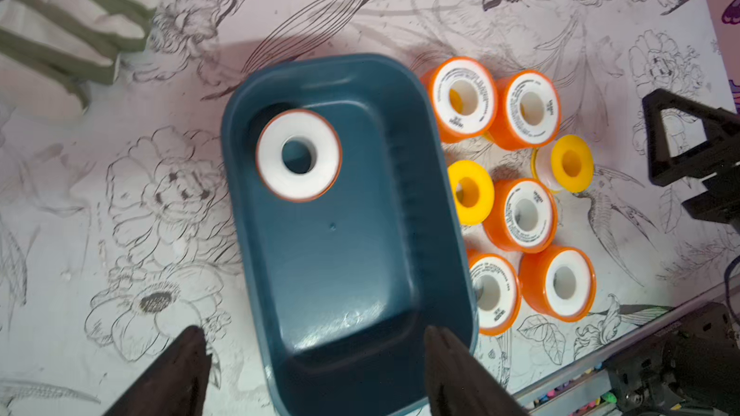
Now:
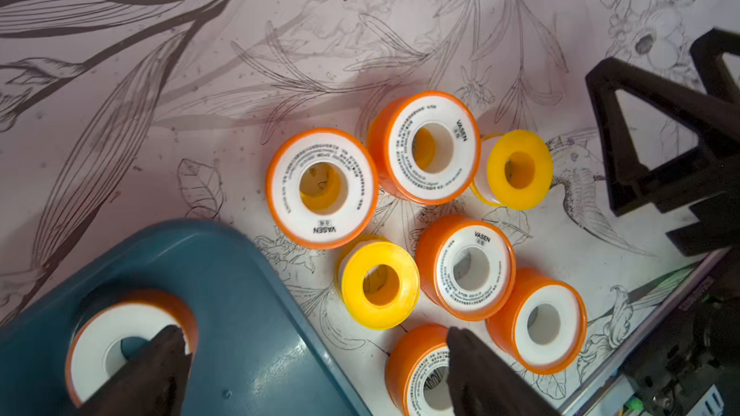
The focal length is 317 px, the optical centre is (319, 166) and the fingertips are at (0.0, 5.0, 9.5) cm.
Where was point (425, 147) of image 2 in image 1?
[525, 108]
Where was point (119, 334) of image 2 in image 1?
[295, 133]
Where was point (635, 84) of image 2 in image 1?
[678, 102]
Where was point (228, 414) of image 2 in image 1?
[329, 242]
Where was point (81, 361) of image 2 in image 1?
[267, 139]
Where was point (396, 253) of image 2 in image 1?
[482, 175]
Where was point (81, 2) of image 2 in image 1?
out of view
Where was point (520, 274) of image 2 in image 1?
[554, 241]
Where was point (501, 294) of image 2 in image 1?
[541, 244]
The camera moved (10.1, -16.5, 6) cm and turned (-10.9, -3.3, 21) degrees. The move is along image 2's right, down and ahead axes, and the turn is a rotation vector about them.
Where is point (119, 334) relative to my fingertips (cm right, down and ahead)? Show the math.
Match in image 1: (295, 133)
Lens distortion: small
Without the rotation = (295, 133) rotated by (10.9, 3.3, -21) degrees = (291, 80)
Shift in y = 80 - 334 = -254 px
Pixels from centre = 80 - 166 = -86 px
Depth = (focal length * move down - pixels from centre * move ahead) / shift = (317 * (-16.5) - (-86) * 6) / (-254) = (-5230.5 - (-516)) / (-254) = -4714.5 / (-254) = 18.6 cm
Right of the camera: about -11.8 cm
Down from the camera: about 9.2 cm
From the fingertips = (right, down, depth) - fingertips = (-11.8, 9.2, 18.6) - (0.0, 5.0, 9.5) = (-11.8, 4.2, 9.1) cm
If I closed now, would that point be between the fingertips? no
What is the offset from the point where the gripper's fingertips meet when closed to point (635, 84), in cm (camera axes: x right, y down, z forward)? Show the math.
Match in image 1: (678, 102)
Lens distortion: small
Without the rotation = (678, 102) rotated by (10.9, 3.3, -21) degrees = (697, -126)
Shift in y = -126 - 84 = -210 px
Pixels from centre = -126 - 166 = -292 px
Depth = (focal length * move down - pixels from centre * move ahead) / shift = (317 * (-16.5) - (-292) * 6) / (-210) = (-5230.5 - (-1752)) / (-210) = -3478.5 / (-210) = 16.6 cm
Right of the camera: about 16.6 cm
Down from the camera: about -4.1 cm
From the fingertips = (right, down, depth) - fingertips = (16.6, -4.1, 16.6) - (0.0, 5.0, 9.5) = (16.6, -9.1, 7.1) cm
If I closed now, would that point be between the fingertips? no
